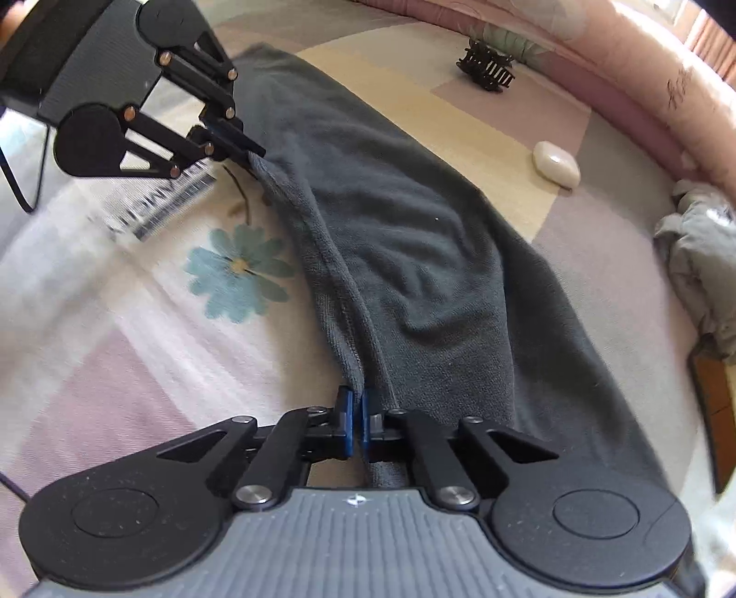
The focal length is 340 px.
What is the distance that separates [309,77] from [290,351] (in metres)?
0.283

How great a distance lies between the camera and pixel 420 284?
0.586 ft

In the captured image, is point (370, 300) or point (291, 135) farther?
point (291, 135)

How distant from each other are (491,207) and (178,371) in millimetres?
212

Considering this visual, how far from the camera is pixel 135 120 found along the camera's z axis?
138mm

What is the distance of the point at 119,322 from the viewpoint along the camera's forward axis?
0.173 meters

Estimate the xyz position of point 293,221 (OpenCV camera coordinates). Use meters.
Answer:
(-0.040, -0.057, 0.199)

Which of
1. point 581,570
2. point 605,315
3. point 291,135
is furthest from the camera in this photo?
point 291,135

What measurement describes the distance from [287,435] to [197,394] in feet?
0.345

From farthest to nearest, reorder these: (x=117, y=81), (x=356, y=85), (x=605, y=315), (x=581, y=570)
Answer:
(x=356, y=85), (x=605, y=315), (x=117, y=81), (x=581, y=570)

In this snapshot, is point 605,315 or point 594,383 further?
point 605,315

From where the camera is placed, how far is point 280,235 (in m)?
0.206

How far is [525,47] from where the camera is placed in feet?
1.204

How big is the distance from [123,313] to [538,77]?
597 millimetres

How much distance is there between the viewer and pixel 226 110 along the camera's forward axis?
18.2 centimetres

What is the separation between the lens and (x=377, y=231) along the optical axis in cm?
19.0

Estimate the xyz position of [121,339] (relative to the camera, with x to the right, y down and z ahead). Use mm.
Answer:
(-142, 14, 169)

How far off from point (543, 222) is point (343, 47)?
1.092ft

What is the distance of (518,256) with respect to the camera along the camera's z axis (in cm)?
18.8

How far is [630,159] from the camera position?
0.318m

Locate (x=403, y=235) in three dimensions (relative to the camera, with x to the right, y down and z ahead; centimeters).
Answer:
(2.5, -4.6, 18.9)

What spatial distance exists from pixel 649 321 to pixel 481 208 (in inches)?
7.01

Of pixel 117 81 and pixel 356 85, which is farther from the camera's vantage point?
pixel 356 85
